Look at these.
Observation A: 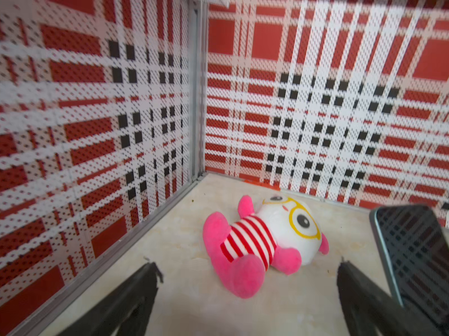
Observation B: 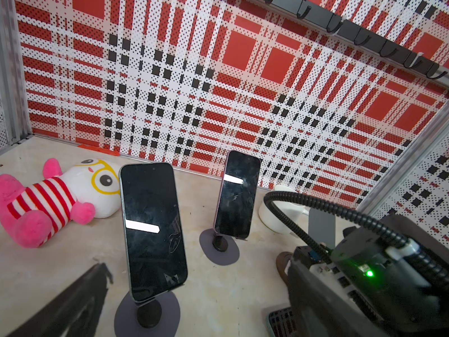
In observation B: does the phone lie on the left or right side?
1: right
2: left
2
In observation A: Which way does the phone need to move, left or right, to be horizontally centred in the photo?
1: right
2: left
2
